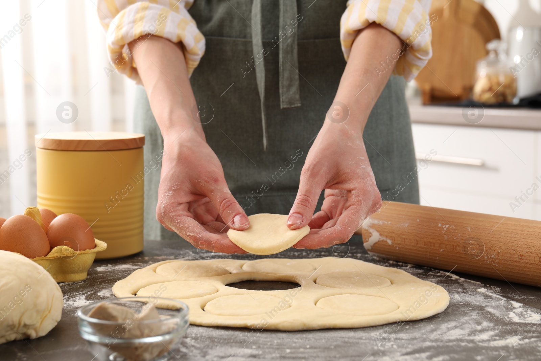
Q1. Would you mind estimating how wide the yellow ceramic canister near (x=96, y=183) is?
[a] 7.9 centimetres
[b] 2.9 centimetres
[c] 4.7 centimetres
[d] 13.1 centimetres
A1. d

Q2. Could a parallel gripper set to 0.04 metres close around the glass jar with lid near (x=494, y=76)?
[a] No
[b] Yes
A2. a

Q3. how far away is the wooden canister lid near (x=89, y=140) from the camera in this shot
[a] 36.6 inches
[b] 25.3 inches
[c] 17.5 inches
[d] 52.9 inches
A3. a

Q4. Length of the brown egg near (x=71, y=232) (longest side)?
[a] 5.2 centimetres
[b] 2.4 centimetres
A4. a

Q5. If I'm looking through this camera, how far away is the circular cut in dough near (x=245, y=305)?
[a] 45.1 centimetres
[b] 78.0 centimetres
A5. b

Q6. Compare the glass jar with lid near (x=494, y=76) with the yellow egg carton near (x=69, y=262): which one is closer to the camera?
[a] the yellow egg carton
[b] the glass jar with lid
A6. a

